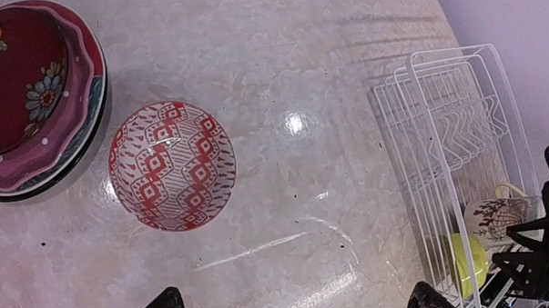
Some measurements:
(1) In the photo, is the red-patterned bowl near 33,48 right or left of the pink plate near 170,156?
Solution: Left.
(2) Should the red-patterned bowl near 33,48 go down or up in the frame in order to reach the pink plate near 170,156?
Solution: Down.
